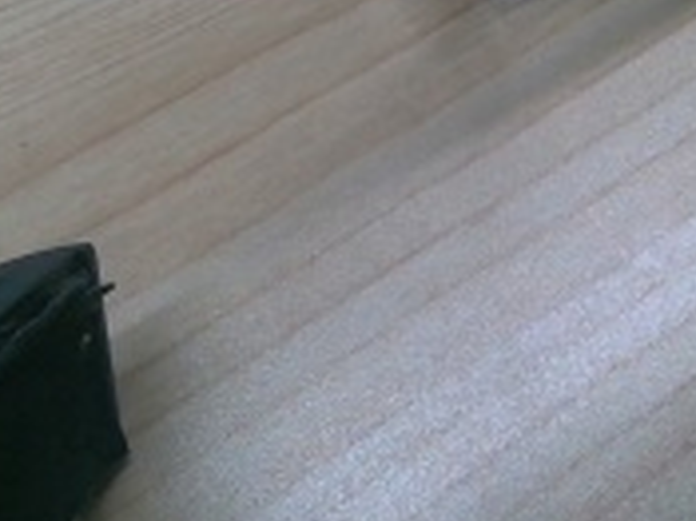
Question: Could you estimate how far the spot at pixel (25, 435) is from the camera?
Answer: 7.3 centimetres

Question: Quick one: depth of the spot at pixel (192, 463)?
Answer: 9.8 centimetres

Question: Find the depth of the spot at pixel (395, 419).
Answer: 9.8 centimetres

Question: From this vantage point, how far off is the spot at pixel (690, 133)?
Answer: 10.9 centimetres

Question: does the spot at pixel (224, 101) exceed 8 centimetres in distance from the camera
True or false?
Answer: true

